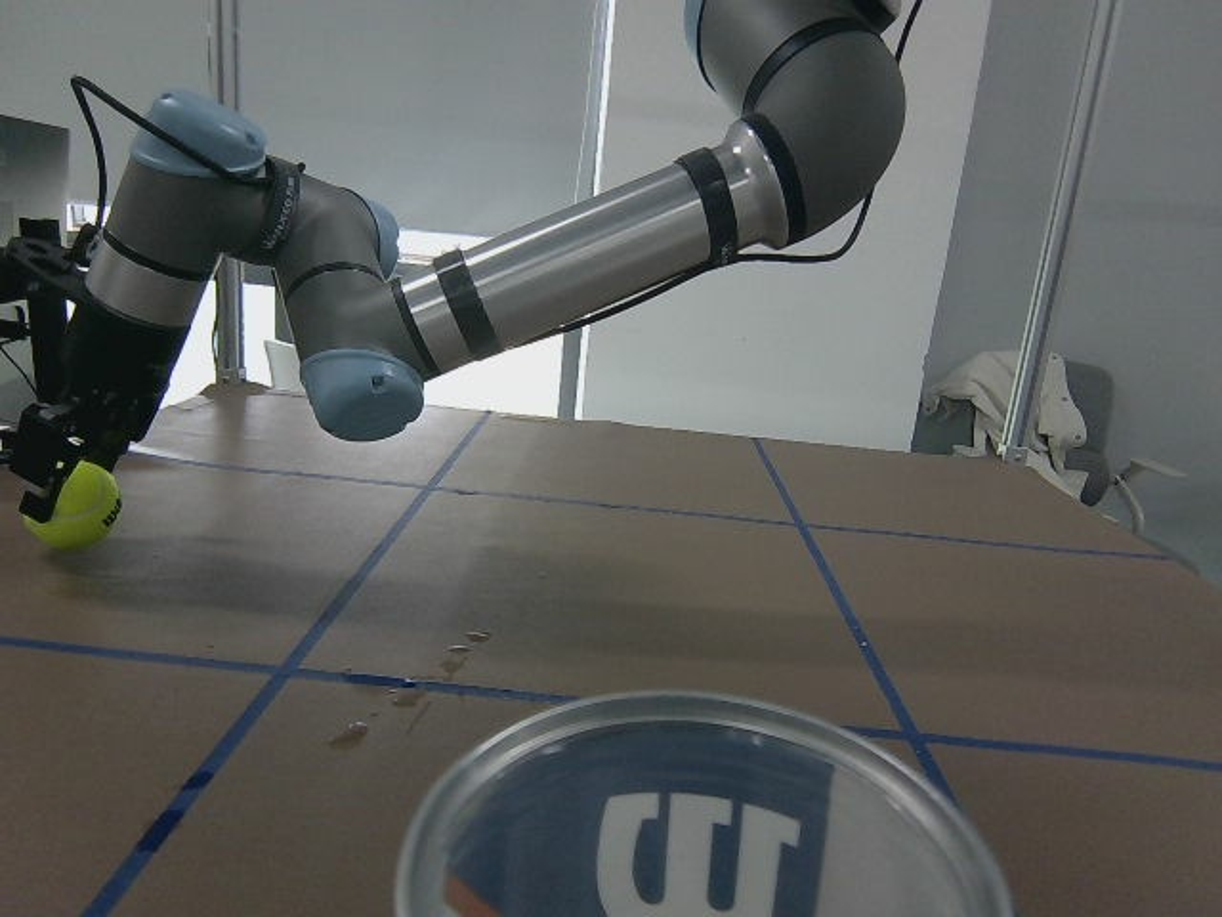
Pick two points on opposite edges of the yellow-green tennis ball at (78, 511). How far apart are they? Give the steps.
Real size ≈ 4.5 cm
Edges: (61, 493), (104, 537)
Size in the image = √((104 − 61)² + (537 − 493)²) = 62 px
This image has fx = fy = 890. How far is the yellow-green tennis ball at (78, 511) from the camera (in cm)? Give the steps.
Depth = focal length × real size / size in the image = 890 × 4.5 / 62 = 64.6 cm
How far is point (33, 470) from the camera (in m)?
0.620
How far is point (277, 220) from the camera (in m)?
0.605
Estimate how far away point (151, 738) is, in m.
0.479
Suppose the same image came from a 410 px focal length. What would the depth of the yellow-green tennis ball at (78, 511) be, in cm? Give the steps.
Depth = focal length × real size / size in the image = 410 × 4.5 / 62 = 29.8 cm
